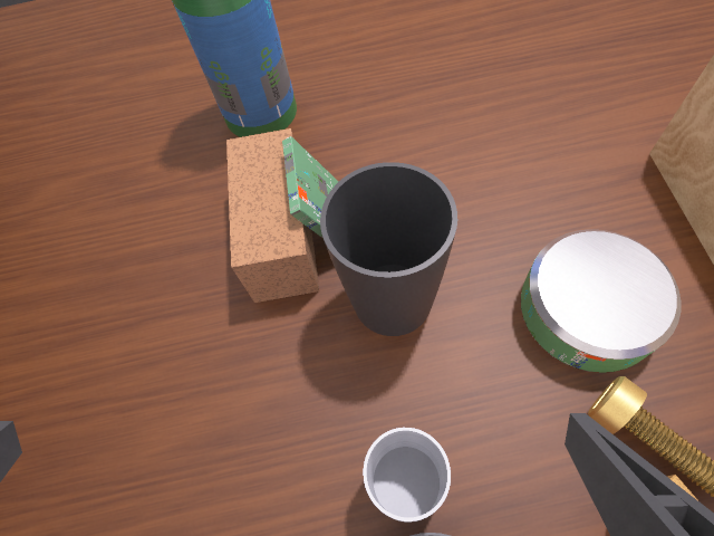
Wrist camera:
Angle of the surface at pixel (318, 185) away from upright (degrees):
25
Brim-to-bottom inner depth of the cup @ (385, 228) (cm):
9.7
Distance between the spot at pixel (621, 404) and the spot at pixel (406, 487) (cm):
12.5
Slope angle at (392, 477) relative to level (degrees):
0
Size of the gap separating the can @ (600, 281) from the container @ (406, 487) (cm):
9.6
